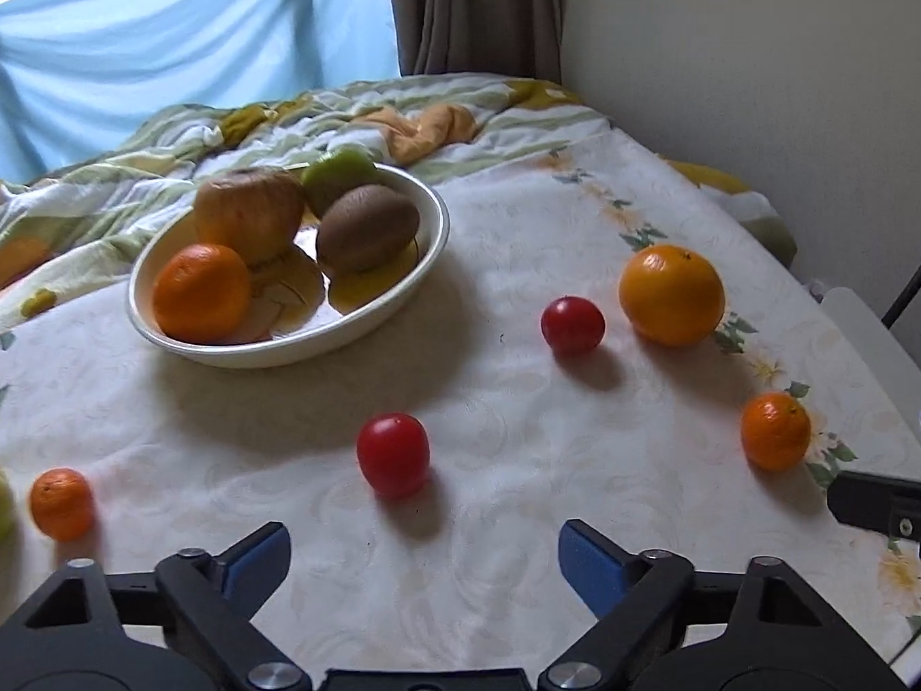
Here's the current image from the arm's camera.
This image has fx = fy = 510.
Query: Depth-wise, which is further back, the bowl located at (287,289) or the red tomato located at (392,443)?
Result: The bowl
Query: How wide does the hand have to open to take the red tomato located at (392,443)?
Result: 0.03 m
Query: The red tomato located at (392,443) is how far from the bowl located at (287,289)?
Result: 0.14 m
